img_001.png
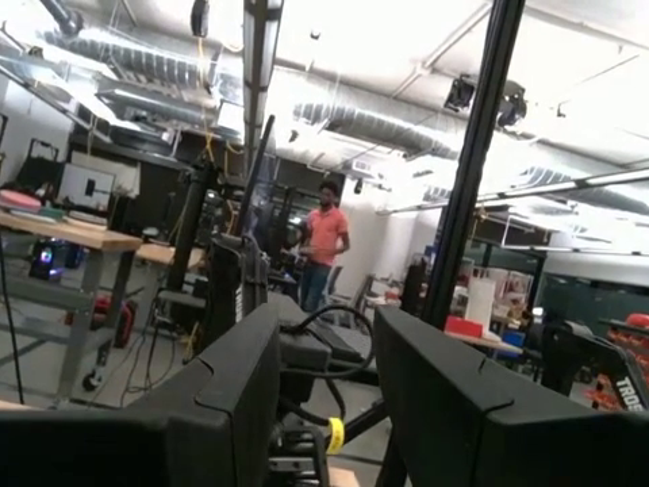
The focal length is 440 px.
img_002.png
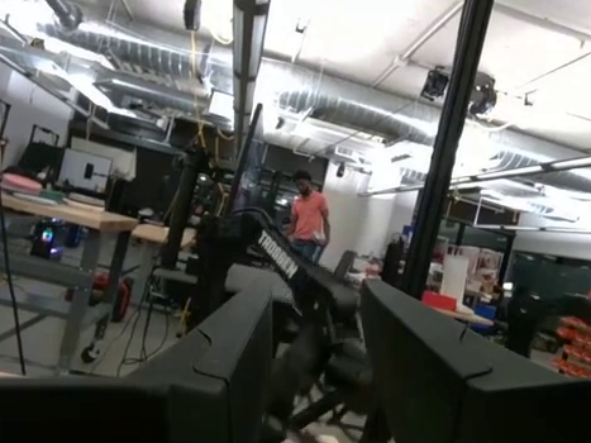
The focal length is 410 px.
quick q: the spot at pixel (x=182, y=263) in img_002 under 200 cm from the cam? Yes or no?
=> Yes.
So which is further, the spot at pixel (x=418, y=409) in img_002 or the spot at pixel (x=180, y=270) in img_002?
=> spot at pixel (x=180, y=270) in img_002
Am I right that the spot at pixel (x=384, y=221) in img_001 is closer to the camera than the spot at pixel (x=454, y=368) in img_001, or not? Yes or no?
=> No.
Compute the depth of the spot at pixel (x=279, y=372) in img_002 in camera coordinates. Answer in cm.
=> 51
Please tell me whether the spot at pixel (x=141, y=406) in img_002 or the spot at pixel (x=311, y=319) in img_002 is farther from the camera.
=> spot at pixel (x=311, y=319) in img_002
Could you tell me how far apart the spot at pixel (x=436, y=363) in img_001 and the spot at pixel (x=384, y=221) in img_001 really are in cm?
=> 565
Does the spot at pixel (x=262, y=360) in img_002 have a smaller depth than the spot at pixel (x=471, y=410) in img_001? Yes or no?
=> No.
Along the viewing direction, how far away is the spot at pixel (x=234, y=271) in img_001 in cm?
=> 68
